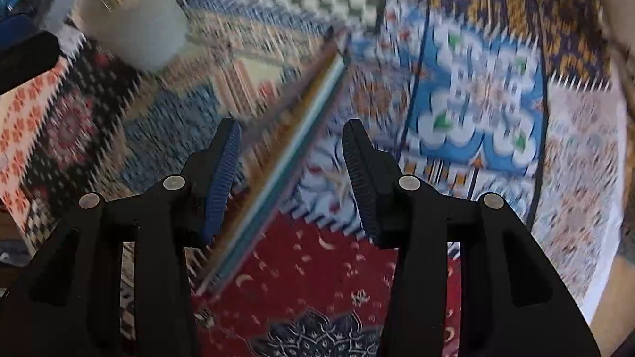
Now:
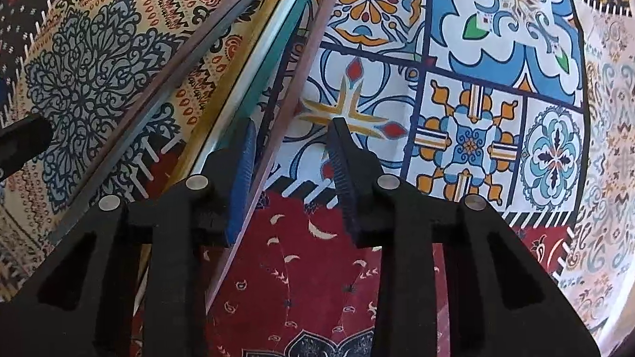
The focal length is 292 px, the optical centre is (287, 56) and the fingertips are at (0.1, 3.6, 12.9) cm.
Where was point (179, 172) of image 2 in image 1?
[246, 207]
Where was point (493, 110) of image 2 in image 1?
[448, 178]
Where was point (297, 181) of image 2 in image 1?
[315, 214]
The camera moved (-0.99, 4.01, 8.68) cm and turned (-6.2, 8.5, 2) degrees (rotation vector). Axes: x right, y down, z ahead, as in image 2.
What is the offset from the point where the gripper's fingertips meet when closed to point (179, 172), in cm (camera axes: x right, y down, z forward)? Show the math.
In image 1: (246, 207)
Lens distortion: too large to triangulate
Estimated depth: about 11.9 cm
Right of the camera: about -4.9 cm
Down from the camera: about 5.3 cm
From the fingertips = (right, down, depth) - fingertips = (-4.9, 5.3, 11.9) - (0.1, 3.6, 12.9) = (-5.0, 1.7, -1.0) cm
If I closed now, would that point be between the fingertips? no
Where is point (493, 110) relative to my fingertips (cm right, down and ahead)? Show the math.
In image 1: (448, 178)
Lens distortion: large, but it has little effect on this depth
With the camera's turn undone = (448, 178) rotated by (6.2, -8.5, -2) degrees = (394, 131)
Disparity in x = 394 - 493 = -99 px
Pixels from centre = 394 - 287 = 107 px
Depth = (focal length * move right - pixels from centre * move ahead) / disparity = (292 * (-0.99) - 107 * 8.68) / (-99) = (-289.08 - 928.76) / (-99) = -1217.84 / (-99) = 12.3 cm
Right of the camera: about 10.7 cm
Down from the camera: about 2.8 cm
From the fingertips = (right, down, depth) - fingertips = (10.7, 2.8, 12.3) - (0.1, 3.6, 12.9) = (10.6, -0.8, -0.6) cm
If I closed now, would that point be between the fingertips? no
